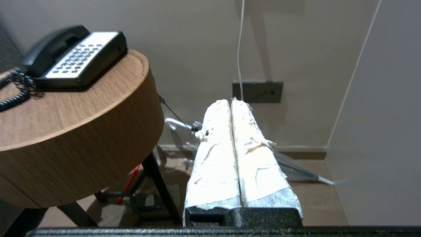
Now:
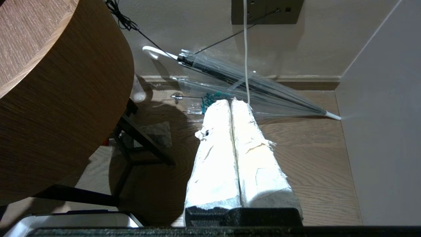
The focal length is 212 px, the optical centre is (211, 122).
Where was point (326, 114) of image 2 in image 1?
[319, 178]
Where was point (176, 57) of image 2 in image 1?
[190, 127]
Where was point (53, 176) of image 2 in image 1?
[102, 182]
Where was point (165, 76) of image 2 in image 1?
[179, 146]
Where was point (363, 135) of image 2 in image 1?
[352, 193]
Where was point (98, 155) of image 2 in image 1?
[109, 213]
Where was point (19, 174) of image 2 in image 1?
[87, 171]
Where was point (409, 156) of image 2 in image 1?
[385, 199]
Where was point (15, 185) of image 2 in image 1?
[80, 181]
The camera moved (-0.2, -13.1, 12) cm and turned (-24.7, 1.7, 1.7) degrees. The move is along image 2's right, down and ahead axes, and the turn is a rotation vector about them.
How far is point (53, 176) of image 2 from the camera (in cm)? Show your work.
Match in image 1: (102, 182)
Lens distortion: small
With the camera's turn undone = (102, 182) rotated by (24.7, -1.7, -1.7) degrees = (98, 92)
Disparity in y = 92 − 176 = -84 px
Pixels from centre = 92 − 122 = -30 px
Depth = (focal length × move down − pixels from centre × move ahead) ÷ disparity = (212 × (-13.1) − (-30) × 12) ÷ (-84) = (-2777.2 − (-360)) ÷ (-84) = -2417.2 ÷ (-84) = 28.8 cm
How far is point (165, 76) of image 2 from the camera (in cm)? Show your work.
Match in image 1: (179, 146)
Lens distortion: small
With the camera's turn undone = (179, 146) rotated by (24.7, -1.7, -1.7) degrees = (170, 53)
Disparity in y = 53 − 76 = -23 px
Pixels from centre = 53 − 122 = -69 px
Depth = (focal length × move down − pixels from centre × move ahead) ÷ disparity = (212 × (-13.1) − (-69) × 12) ÷ (-23) = (-2777.2 − (-828)) ÷ (-23) = -1949.2 ÷ (-23) = 84.7 cm
